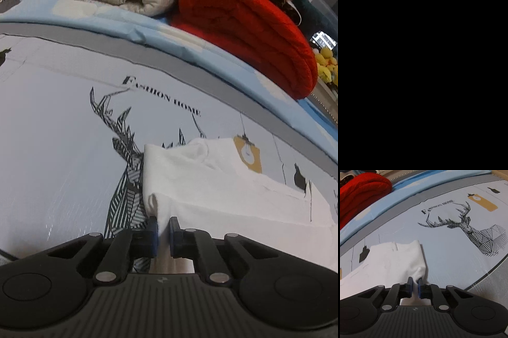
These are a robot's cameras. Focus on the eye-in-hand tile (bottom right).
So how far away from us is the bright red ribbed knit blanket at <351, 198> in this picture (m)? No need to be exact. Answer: 0.38m
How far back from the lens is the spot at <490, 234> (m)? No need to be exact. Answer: 0.19m
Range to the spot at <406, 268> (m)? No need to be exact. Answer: 0.17m
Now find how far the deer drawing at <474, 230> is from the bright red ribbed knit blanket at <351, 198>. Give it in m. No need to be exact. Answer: 0.62m
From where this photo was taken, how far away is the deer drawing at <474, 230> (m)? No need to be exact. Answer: 0.21m
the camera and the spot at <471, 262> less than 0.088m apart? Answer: no
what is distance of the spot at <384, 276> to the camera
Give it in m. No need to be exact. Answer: 0.18m
